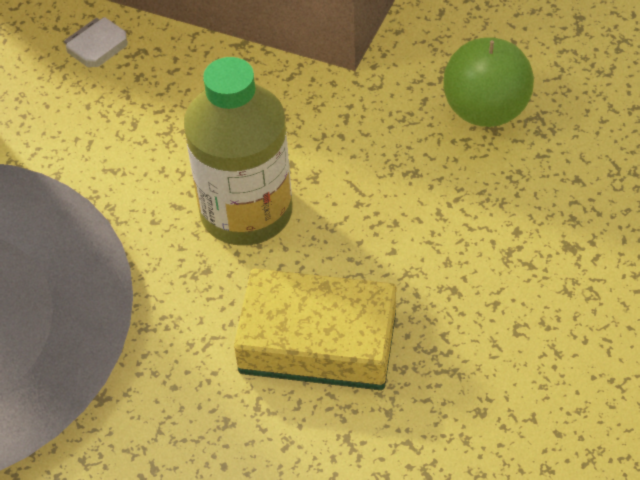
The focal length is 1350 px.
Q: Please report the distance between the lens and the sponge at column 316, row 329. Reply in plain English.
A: About 80.6 centimeters.
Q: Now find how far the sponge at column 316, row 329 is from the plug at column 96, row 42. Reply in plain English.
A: Just about 31.4 centimeters.
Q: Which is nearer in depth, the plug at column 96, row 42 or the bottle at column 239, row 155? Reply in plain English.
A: The nearer one is the bottle.
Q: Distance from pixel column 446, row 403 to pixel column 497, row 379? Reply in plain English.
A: Roughly 3.5 centimeters in a straight line.
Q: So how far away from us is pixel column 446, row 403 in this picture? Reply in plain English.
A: About 80.9 centimeters.
